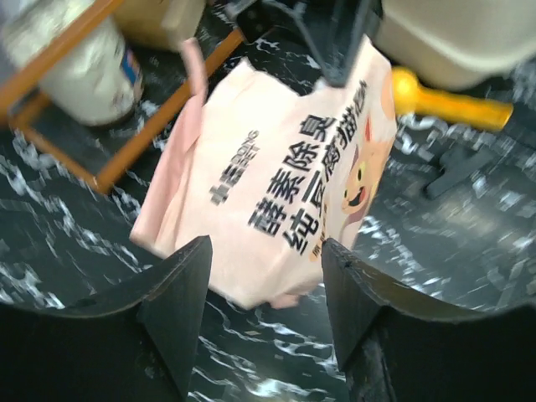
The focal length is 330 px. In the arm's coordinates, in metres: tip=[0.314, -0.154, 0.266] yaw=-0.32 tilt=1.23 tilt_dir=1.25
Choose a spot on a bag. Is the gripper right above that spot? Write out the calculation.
Bag: pixel (280, 175)
Where the gripper would land: (267, 272)
Error right in the picture ≈ 0.008 m
Error up in the picture ≈ 0.070 m
Picture right, in the arm's axes = (cos(yaw), sin(yaw)) = (cos(-0.32), sin(-0.32)) = (0.949, -0.315)
Picture up, in the arm's axes = (-sin(yaw), cos(yaw)) = (0.315, 0.949)
Move = error right · picture right + error up · picture up = 0.008 · (0.949, -0.315) + 0.070 · (0.315, 0.949) = (0.030, 0.064) m
Target = tip + move = (0.314, -0.154) + (0.030, 0.064) = (0.344, -0.090) m
Length of the move = √(0.030² + 0.064²) = 0.071 m
Lined up (within 0.02 m)? 0.071 ≥ 0.02, so no
